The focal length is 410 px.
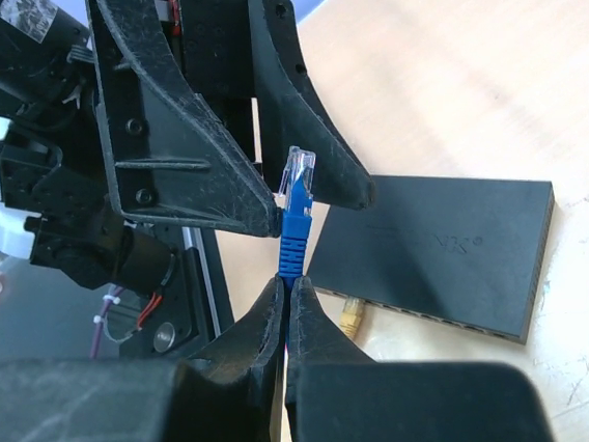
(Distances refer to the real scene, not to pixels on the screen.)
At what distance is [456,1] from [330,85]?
14.5 cm

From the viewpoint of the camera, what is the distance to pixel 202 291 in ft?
1.35

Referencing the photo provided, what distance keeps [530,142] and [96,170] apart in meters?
0.31

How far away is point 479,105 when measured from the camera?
32.8cm

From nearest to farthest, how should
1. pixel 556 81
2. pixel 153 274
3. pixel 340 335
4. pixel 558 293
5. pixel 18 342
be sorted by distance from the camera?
pixel 340 335 → pixel 558 293 → pixel 556 81 → pixel 153 274 → pixel 18 342

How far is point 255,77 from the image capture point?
0.22 meters

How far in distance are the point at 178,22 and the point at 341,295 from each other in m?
0.21

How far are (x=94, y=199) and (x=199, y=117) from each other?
187mm

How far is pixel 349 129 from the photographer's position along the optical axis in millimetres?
403

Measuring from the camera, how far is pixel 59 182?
0.28 metres

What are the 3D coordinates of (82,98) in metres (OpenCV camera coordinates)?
(-0.131, -0.076, 0.257)

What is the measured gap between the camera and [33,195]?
290mm

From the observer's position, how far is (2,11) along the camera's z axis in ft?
0.68

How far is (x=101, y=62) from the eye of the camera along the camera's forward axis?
0.540 ft

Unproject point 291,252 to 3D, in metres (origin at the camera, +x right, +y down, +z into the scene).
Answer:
(-0.001, 0.011, 0.137)

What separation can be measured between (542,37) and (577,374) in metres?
0.26

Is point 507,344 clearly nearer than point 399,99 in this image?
Yes

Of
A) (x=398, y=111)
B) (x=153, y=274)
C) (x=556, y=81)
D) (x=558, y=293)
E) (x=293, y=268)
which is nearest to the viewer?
(x=293, y=268)

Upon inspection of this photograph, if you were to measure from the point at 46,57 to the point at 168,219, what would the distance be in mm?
130

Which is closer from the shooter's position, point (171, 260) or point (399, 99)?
point (399, 99)

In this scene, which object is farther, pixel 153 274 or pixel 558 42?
pixel 153 274

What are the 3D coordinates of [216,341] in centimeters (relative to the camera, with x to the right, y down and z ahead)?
(-1.7, 2.6, 8.8)

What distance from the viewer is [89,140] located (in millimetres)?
280
